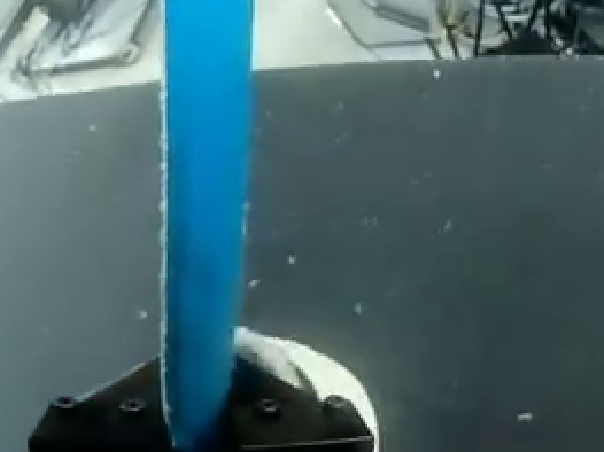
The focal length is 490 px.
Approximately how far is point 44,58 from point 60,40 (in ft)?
0.39

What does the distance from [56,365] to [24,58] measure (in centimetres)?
243.2

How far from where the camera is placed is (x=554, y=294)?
148 millimetres

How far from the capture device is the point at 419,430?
0.502 feet

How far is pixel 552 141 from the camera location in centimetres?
16.4

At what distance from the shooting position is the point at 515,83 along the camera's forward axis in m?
0.18

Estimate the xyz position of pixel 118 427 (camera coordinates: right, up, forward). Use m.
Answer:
(-0.031, -0.037, 0.076)

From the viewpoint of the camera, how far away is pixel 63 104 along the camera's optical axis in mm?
345

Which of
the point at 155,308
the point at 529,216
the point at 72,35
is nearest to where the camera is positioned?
the point at 529,216

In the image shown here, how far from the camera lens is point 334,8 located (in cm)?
91.9

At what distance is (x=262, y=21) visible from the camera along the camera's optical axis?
137.8cm

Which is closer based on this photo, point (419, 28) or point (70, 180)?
point (70, 180)

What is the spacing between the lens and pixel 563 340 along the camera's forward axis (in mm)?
141

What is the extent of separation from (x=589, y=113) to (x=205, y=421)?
6.63 inches

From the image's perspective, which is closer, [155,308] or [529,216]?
[529,216]

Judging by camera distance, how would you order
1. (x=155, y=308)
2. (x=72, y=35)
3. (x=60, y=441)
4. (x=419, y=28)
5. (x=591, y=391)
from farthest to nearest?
(x=72, y=35) → (x=419, y=28) → (x=155, y=308) → (x=591, y=391) → (x=60, y=441)

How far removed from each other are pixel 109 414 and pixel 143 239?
173 millimetres

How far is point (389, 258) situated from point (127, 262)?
139 mm

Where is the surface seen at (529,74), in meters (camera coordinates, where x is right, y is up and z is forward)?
(0.096, 0.058, 0.177)

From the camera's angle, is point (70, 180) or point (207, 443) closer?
point (207, 443)

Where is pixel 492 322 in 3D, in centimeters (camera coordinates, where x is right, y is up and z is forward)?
(6.6, -3.3, 15.5)

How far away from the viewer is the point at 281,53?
1287mm

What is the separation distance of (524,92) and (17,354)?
1.028 feet
